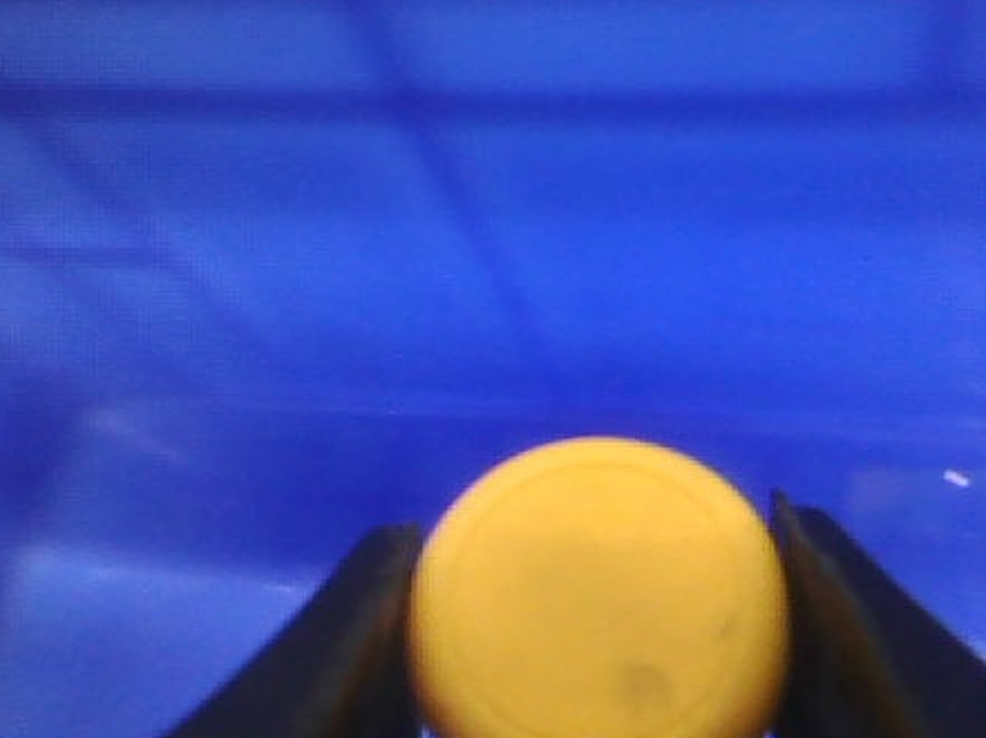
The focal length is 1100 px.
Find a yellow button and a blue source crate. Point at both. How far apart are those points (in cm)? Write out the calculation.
Yellow button: pixel (598, 647), depth ≈ 10.0 cm
Blue source crate: pixel (846, 166), depth ≈ 15.8 cm
Difference across the image ≈ 6.3 cm
Depth difference = 15.8 - 10.0 = 5.8 cm
Distance = √(difference across the image² + depth difference²) = √(6.3² + 5.8²) = 8.6 cm
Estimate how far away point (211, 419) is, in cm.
27.8
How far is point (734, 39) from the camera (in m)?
0.137
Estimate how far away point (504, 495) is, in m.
0.108
